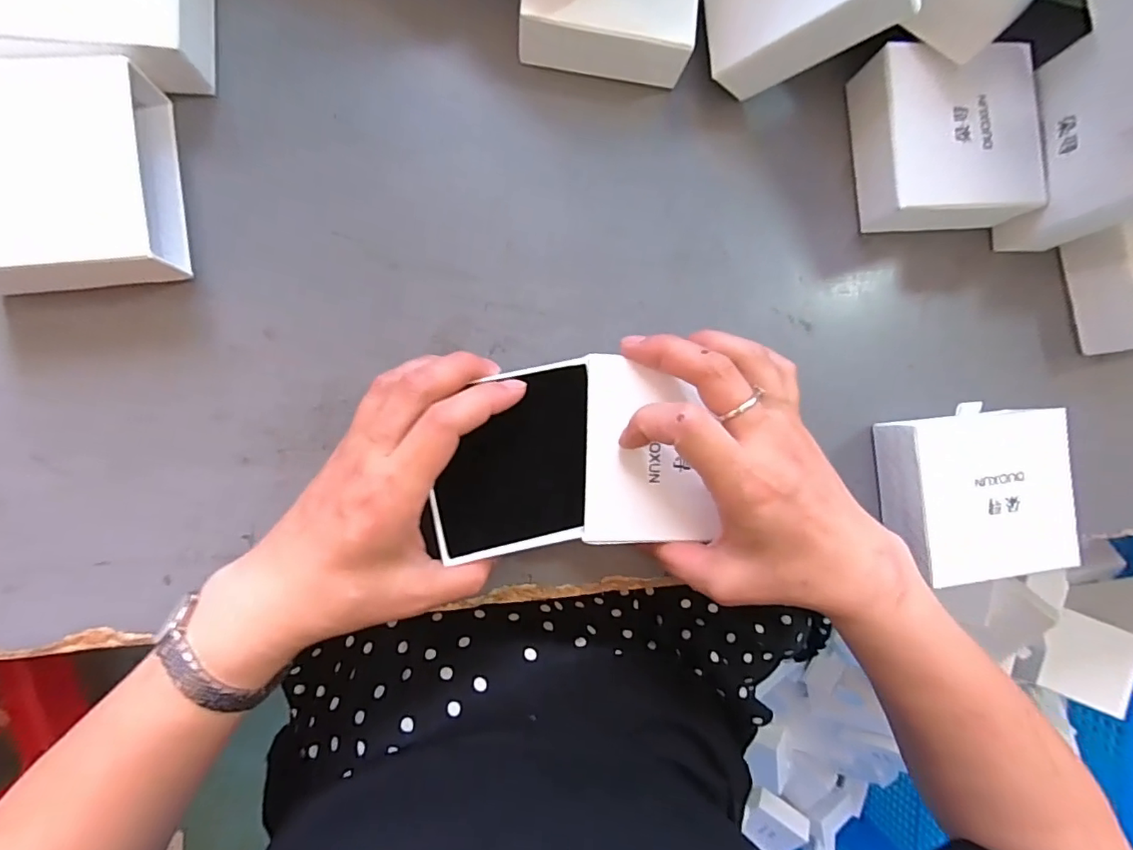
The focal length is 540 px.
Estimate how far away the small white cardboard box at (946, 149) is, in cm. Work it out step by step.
Edge pixels: (850, 140), (1042, 140)
Real size: about 11.2 cm
Size in pixels = 1042 - 850 = 192 px
Distance = focal length * real size / size in pixels = 540 * 11.2 / 192 = 31.5 cm
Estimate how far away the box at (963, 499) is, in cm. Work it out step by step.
Edge pixels: (879, 508), (1073, 487)
Real size: about 11.3 cm
Size in pixels = sqrt((1073 - 879)^2 + (508 - 487)^2) = 195 px
Distance = focal length * real size / size in pixels = 540 * 11.3 / 195 = 31.3 cm
